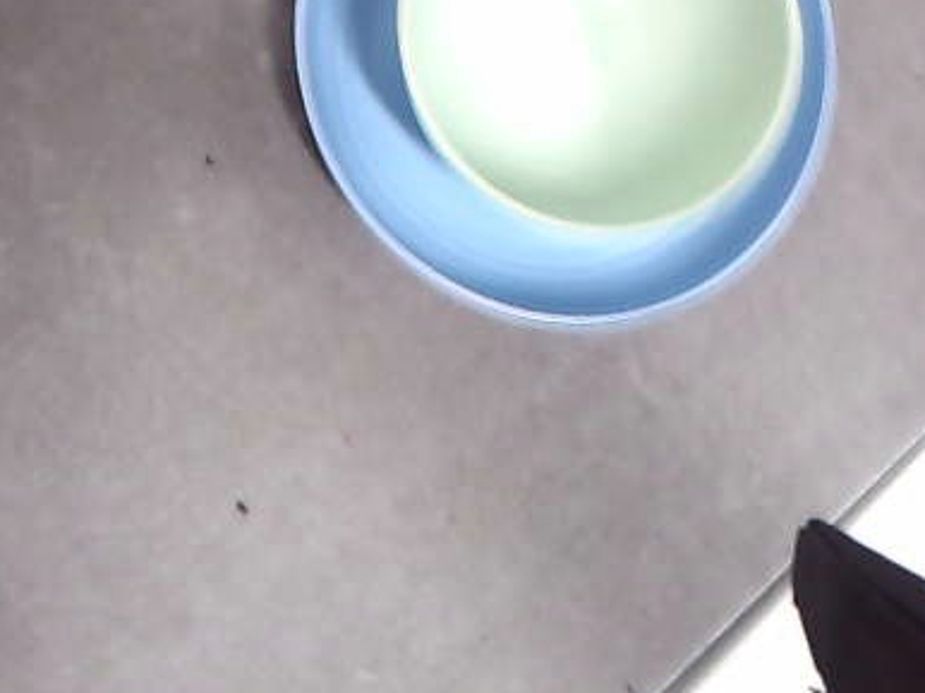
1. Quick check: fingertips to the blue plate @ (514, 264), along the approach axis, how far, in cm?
about 27 cm
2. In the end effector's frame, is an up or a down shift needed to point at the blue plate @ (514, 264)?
down
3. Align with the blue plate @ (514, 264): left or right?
right
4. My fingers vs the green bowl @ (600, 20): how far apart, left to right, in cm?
8 cm to the right
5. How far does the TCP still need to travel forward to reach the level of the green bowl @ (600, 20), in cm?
about 31 cm
